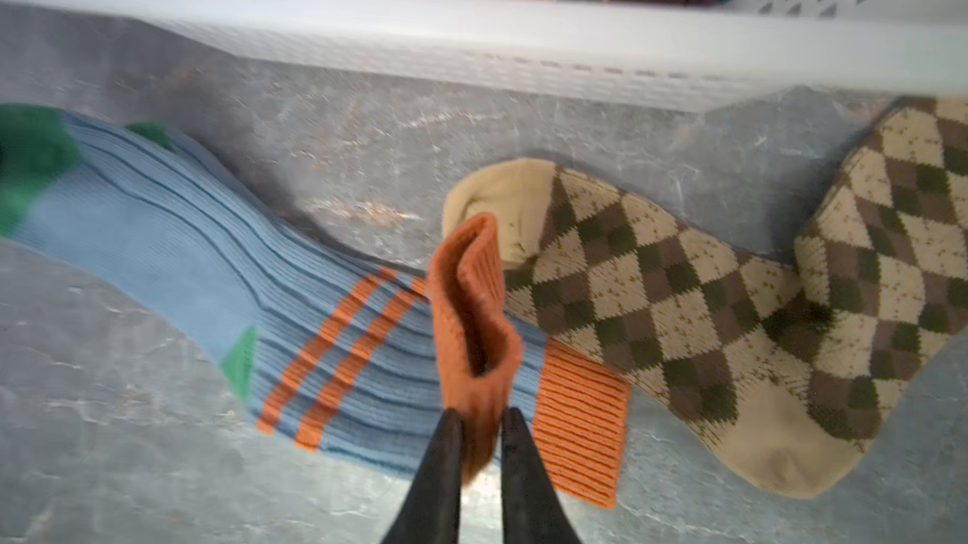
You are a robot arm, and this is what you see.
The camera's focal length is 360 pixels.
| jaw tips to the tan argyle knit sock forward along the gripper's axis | 0.050m |
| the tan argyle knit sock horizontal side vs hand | right |
